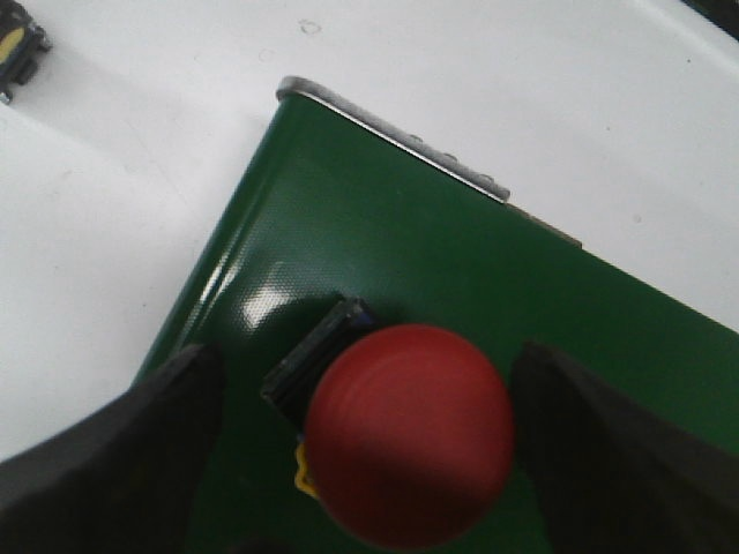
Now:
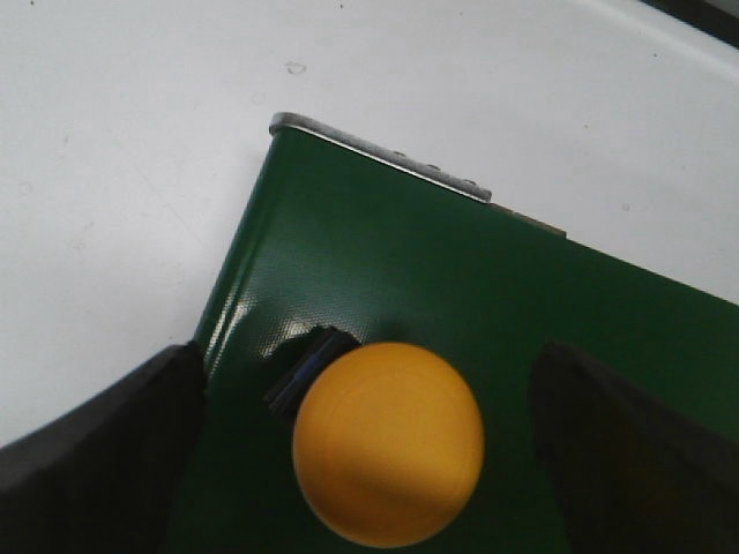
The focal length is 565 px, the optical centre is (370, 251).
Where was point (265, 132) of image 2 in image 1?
[270, 94]
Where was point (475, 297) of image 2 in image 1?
[479, 301]
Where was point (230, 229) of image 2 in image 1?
[221, 194]
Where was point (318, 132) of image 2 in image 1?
[331, 103]
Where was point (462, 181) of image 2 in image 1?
[480, 176]
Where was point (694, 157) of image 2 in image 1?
[712, 174]
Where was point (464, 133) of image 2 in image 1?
[481, 120]
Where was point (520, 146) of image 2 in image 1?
[537, 141]
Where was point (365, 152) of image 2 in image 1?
[380, 133]
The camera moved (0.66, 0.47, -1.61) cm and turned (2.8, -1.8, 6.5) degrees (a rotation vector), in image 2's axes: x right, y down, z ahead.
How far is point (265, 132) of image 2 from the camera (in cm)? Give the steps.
Match in image 1: (270, 94)
Lens distortion: small
Without the rotation = (270, 94) rotated by (-2.8, 1.8, -6.5) degrees = (274, 135)
Parallax in x = 274 - 265 = 9 px, too small to triangulate
Depth ~ 26.0 cm
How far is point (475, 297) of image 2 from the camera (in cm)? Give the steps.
Match in image 1: (479, 301)
Lens distortion: small
Without the rotation = (479, 301) rotated by (-2.8, 1.8, -6.5) degrees = (505, 315)
Parallax in x = 505 - 475 = 30 px
Pixels from centre = 505 - 370 = 135 px
Depth = (focal length * move right - pixels from centre * move ahead) / parallax = (565 * 0.66 - 135 * (-1.61)) / 30 = (372.9 - (-217.35)) / 30 = 590.25 / 30 = 19.7 cm
